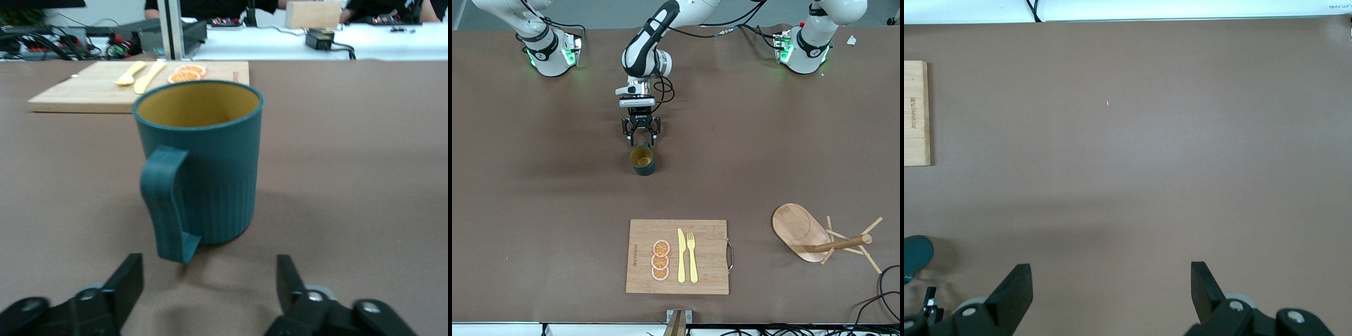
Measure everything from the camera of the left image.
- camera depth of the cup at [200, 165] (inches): 5.9
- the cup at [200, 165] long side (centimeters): 11.8
